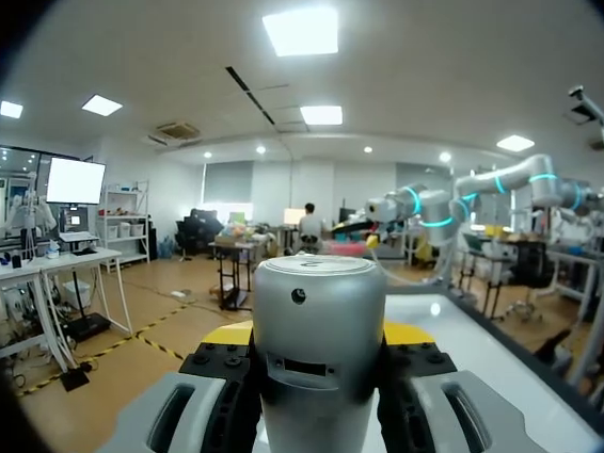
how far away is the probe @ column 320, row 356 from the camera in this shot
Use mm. I'd say 68 mm.
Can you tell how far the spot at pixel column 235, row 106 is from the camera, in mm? The camera is 2874 mm from the spot at pixel column 235, row 106.
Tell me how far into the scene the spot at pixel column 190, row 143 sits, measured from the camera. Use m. That's 4.31 m.
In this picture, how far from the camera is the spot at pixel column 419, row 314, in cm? Around 58 cm.
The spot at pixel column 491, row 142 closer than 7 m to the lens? Yes.
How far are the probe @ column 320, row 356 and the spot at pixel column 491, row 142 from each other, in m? Somewhere around 4.90 m.
